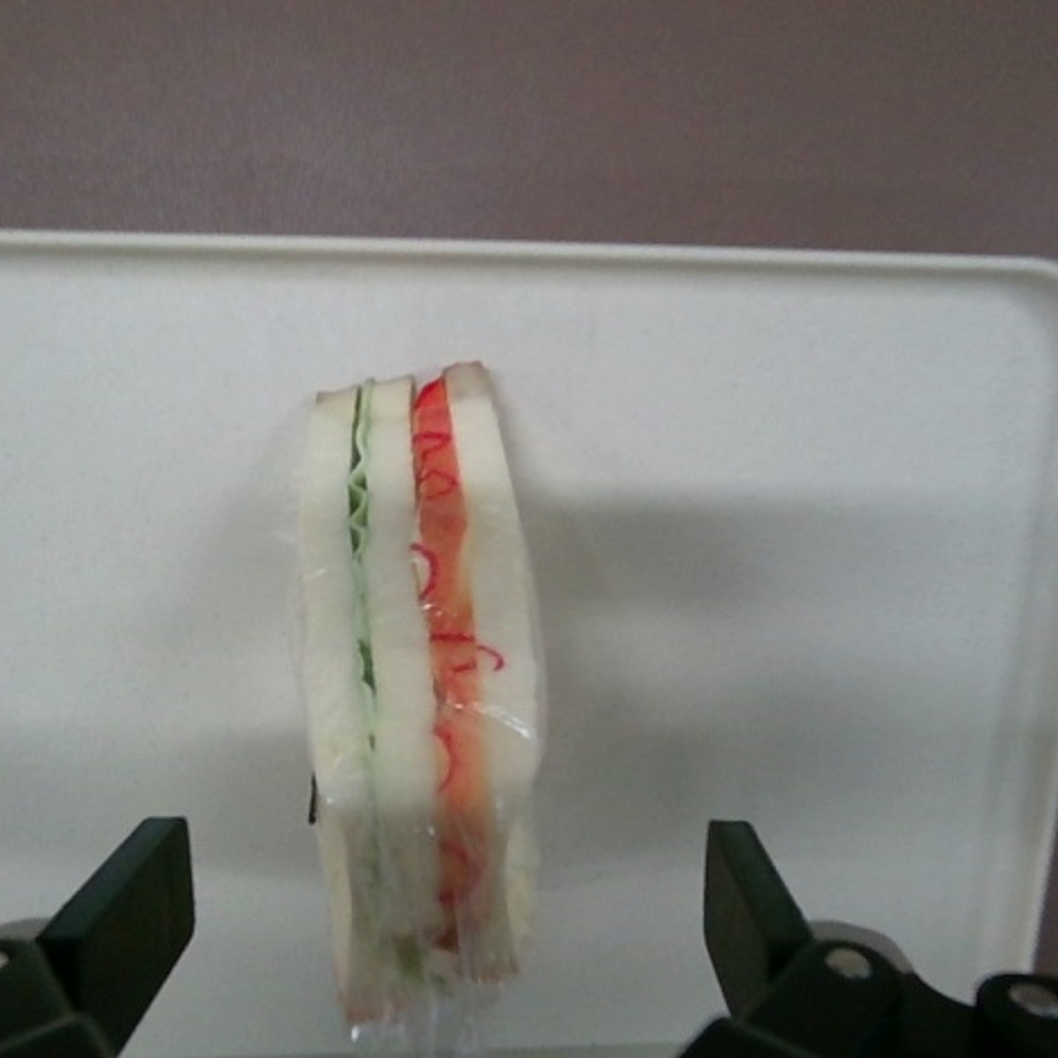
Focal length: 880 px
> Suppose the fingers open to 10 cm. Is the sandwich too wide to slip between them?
no
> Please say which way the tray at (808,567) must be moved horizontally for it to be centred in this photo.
left
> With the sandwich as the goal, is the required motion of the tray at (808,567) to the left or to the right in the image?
left
